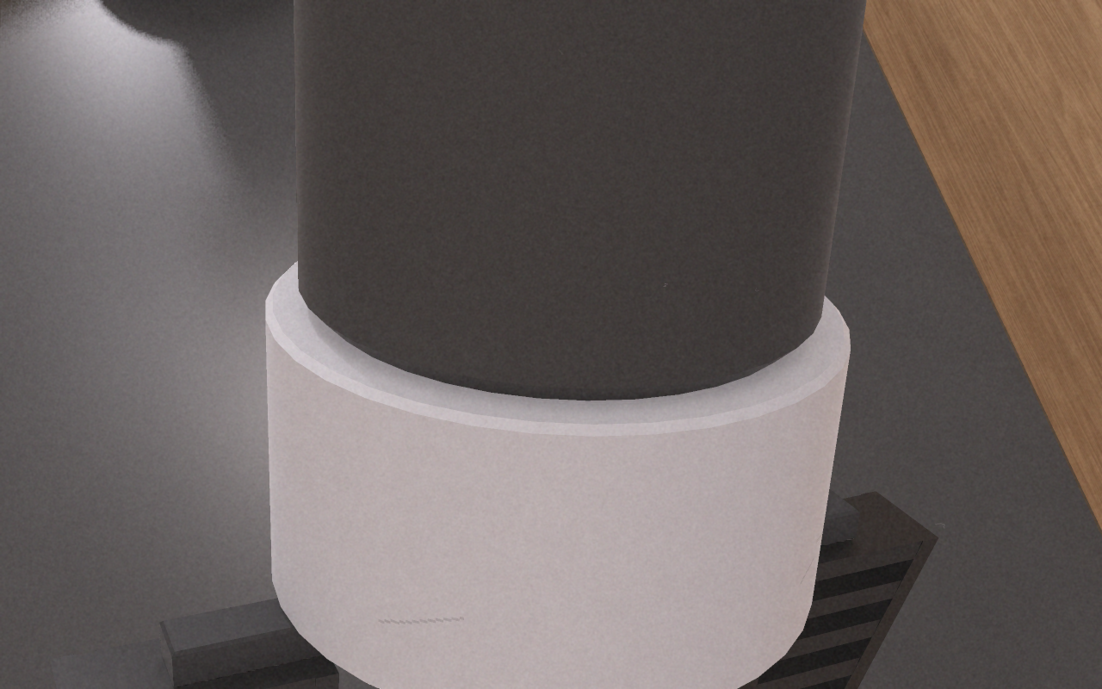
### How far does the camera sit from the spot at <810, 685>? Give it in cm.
25.4

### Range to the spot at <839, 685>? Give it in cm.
25.3

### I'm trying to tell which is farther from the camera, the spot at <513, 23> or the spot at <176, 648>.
spot at <176, 648>

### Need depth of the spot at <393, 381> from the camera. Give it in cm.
17.2

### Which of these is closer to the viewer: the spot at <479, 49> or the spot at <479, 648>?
spot at <479, 49>

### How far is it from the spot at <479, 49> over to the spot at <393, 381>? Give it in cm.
4.4

